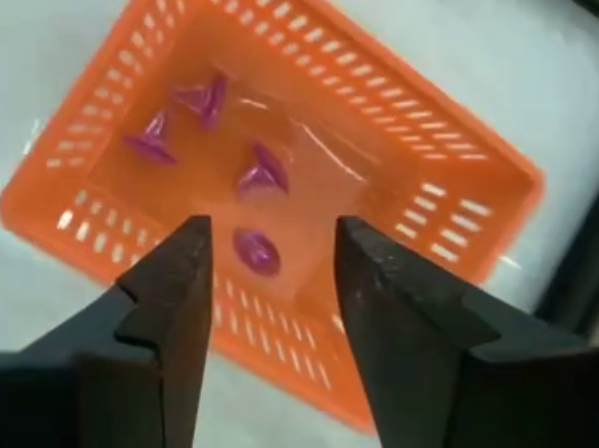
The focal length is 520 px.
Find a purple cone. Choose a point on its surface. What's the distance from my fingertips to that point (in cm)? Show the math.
Where the fingertips would meet: pixel (285, 248), depth ≈ 10.9 cm
Purple cone: pixel (256, 249), depth ≈ 22.7 cm
Ahead = object depth - fingertip depth = 22.7 - 10.9 = 11.8 cm
Right of the fingertips ≈ -0.1 cm
Down from the fingertips ≈ 2.1 cm
Distance = √(ahead² + right² + down²) = √(11.8² + (-0.1)² + 2.1²) = 12.0 cm
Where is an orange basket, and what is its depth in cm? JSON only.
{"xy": [397, 161], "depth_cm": 23.3}
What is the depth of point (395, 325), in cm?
7.8
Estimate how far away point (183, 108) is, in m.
0.21
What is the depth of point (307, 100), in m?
0.22
